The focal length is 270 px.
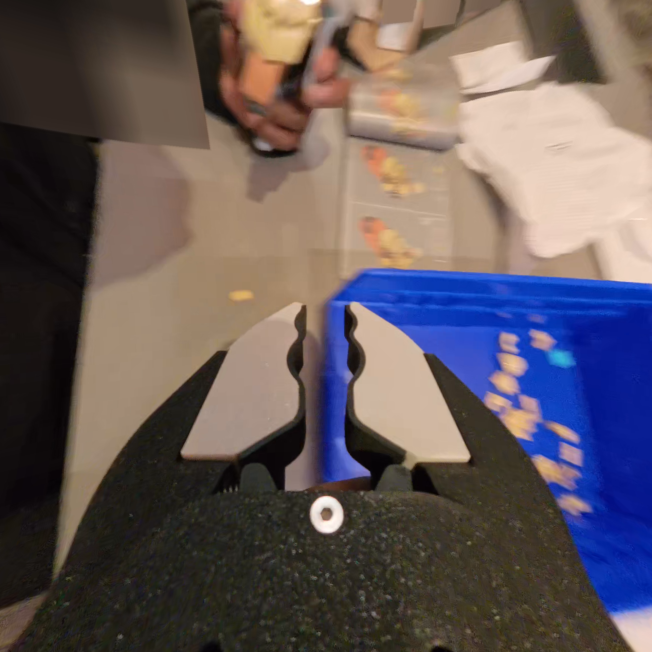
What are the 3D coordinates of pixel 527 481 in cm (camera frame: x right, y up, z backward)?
(4.4, -3.4, -5.9)

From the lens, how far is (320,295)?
0.284 meters

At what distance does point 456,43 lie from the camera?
1.293 ft

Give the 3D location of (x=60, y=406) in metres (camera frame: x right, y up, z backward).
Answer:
(-0.229, -0.070, -0.236)

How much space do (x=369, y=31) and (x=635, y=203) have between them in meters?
0.401

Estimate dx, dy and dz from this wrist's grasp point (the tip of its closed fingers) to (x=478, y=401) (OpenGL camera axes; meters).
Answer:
(0.043, -0.031, 0.066)

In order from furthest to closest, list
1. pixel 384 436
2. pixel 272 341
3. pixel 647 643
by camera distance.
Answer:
pixel 647 643 → pixel 272 341 → pixel 384 436

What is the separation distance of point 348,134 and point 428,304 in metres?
0.237

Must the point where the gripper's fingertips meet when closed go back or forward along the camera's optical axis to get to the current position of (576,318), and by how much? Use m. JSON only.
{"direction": "forward", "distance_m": 0.132}

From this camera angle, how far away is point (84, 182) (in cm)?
26.6

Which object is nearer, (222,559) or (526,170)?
(222,559)

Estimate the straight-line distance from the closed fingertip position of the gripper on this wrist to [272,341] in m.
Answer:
0.051

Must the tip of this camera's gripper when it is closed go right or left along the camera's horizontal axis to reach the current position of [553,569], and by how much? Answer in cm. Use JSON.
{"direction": "right", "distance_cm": 3.9}

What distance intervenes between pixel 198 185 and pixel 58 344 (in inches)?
7.80

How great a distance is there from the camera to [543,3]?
44.2 cm

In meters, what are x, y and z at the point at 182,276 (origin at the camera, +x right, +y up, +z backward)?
(-0.141, 0.048, -0.269)

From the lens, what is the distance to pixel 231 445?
0.065m

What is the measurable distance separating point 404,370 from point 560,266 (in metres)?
0.366

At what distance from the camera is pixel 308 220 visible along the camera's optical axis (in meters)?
0.301

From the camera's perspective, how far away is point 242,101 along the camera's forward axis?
244mm

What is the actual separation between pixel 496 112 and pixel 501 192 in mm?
112

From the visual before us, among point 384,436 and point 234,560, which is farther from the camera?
point 384,436

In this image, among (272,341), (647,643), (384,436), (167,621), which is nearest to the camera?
(167,621)

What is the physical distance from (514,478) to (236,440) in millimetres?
63

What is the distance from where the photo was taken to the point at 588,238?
0.315 metres

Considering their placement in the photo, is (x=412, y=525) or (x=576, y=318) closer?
(x=412, y=525)

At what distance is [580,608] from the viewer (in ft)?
0.140
